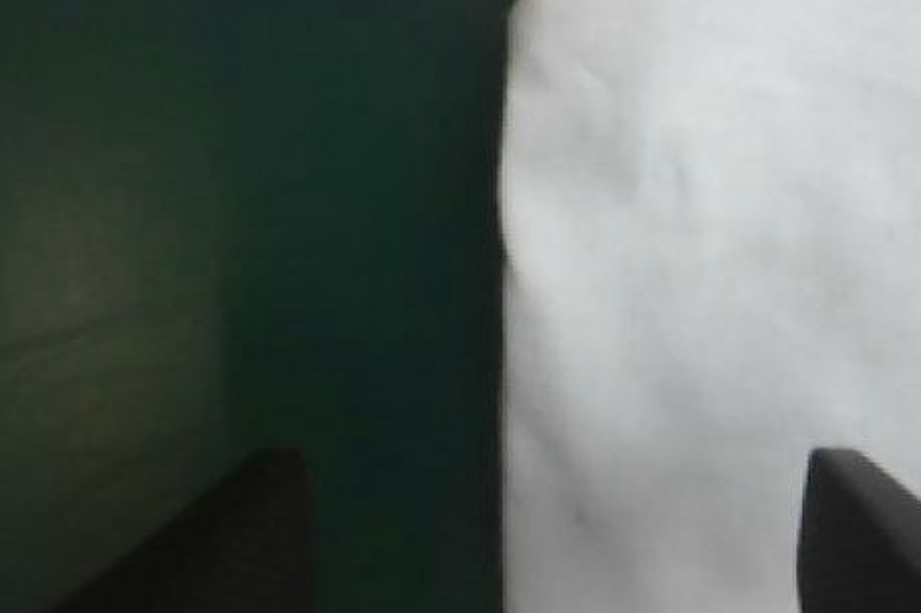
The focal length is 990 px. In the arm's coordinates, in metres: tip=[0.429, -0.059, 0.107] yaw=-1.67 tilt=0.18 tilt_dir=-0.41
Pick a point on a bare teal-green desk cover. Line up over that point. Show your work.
Bare teal-green desk cover: at (212, 65)
Going straight down, the gripper lands at: (554, 438)
Offset right in the image ≈ -0.045 m
Offset up in the image ≈ 0.055 m
Image right, in the arm's axes = (cos(yaw), sin(yaw)) = (cos(-1.67), sin(-1.67)) = (-0.099, -0.995)
Image up, in the arm's axes = (-sin(yaw), cos(yaw)) = (0.995, -0.099)
Move = offset right · image right + offset up · image up = -0.045 · (-0.099, -0.995) + 0.055 · (0.995, -0.099) = (0.059, 0.039) m
Goal = tip + move = (0.429, -0.059) + (0.059, 0.039) = (0.488, -0.020) m
Length of the move = √(0.059² + 0.039²) = 0.071 m
Lined up before moving (within 0.02 m)? 0.071 ≥ 0.02, so no
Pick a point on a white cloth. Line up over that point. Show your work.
White cloth: at (855, 121)
Going straight down, the gripper lands at: (554, 438)
Offset right in the image ≈ 0.043 m
Offset up in the image ≈ 0.044 m
Image right, in the arm's axes = (cos(yaw), sin(yaw)) = (cos(-1.67), sin(-1.67)) = (-0.099, -0.995)
Image up, in the arm's axes = (-sin(yaw), cos(yaw)) = (0.995, -0.099)
Move = offset right · image right + offset up · image up = 0.043 · (-0.099, -0.995) + 0.044 · (0.995, -0.099) = (0.040, -0.047) m
Goal = tip + move = (0.429, -0.059) + (0.040, -0.047) = (0.469, -0.106) m
Length of the move = √(0.040² + (-0.047)²) = 0.062 m
Lined up before moving (within 0.02 m)? 0.062 ≥ 0.02, so no
